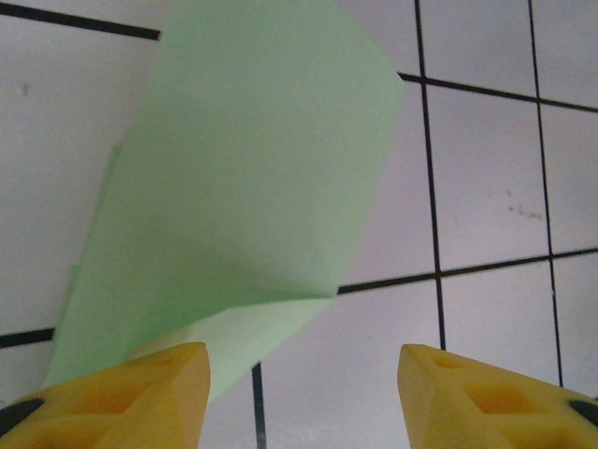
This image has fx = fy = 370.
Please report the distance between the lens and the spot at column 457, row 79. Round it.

Approx. 20 cm

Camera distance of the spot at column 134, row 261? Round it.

Approx. 12 cm

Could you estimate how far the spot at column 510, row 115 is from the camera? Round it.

Approx. 22 cm

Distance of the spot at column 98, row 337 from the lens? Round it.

Approx. 12 cm

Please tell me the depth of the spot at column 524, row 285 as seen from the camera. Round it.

Approx. 22 cm

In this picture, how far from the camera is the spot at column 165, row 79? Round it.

Approx. 13 cm

